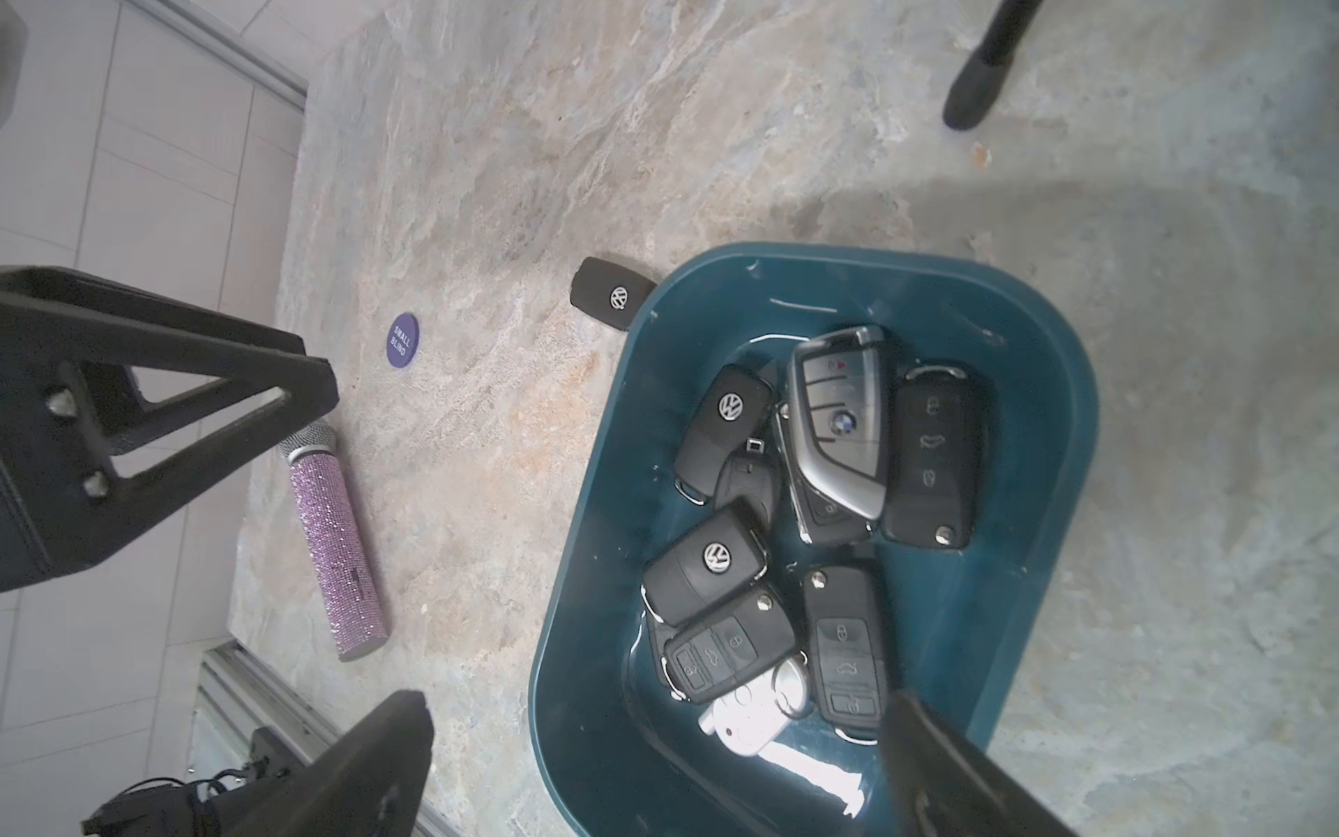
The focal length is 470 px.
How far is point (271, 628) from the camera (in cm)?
55.6
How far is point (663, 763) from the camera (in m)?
0.249
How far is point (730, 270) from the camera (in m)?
0.201
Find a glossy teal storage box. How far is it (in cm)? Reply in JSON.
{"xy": [634, 771], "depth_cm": 23.9}
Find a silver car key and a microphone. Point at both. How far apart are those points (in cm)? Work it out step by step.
Silver car key: at (839, 390), depth ≈ 19.9 cm
Microphone: at (309, 448), depth ≈ 47.0 cm
Difference in the image plane ≈ 42.2 cm
Depth difference = 47.0 - 19.9 = 27.1 cm
Straight-line distance = sqrt(difference in the image plane^2 + depth difference^2) = sqrt(42.2^2 + 27.1^2) = 50.2 cm
